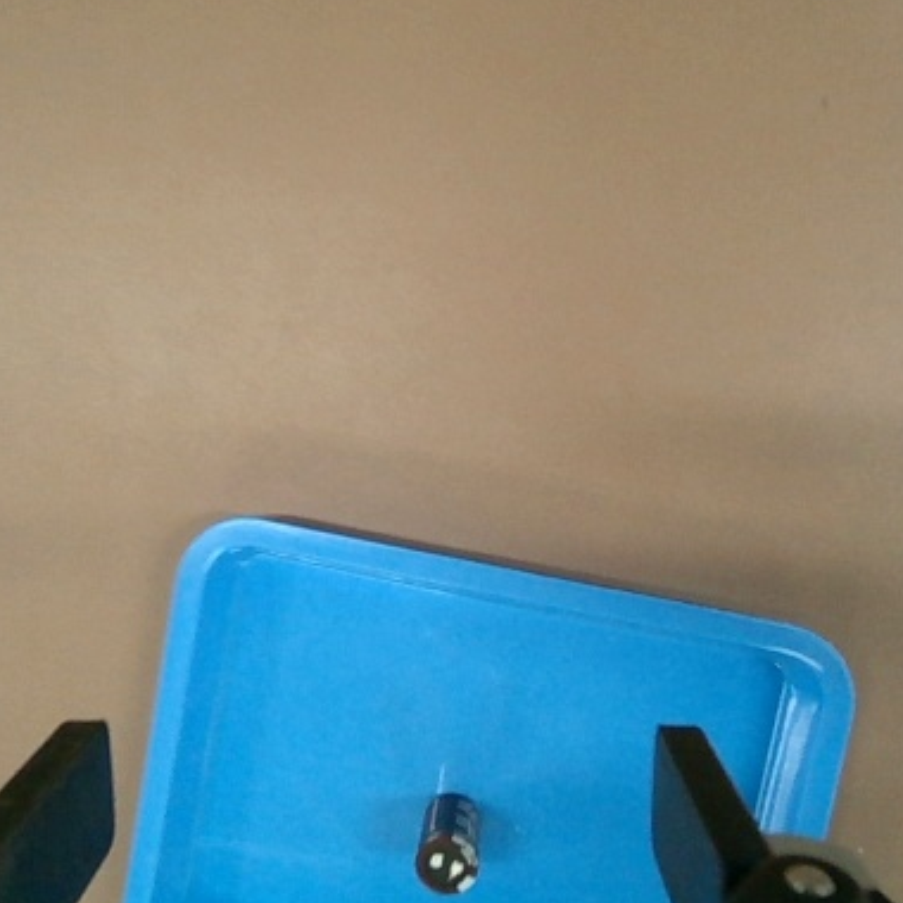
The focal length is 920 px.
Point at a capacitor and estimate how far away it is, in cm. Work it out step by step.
Pixel: (450, 844)
Edge pixels: (446, 894), (451, 792)
Span in pixels = sqrt((451 - 446)^2 + (894 - 792)^2) = 102 px
True span: about 5.2 cm
Depth = focal length * true span / span in pixels = 920 * 5.2 / 102 = 46.9 cm
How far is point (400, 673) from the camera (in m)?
0.48
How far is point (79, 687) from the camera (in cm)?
49.2
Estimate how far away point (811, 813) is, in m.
0.44
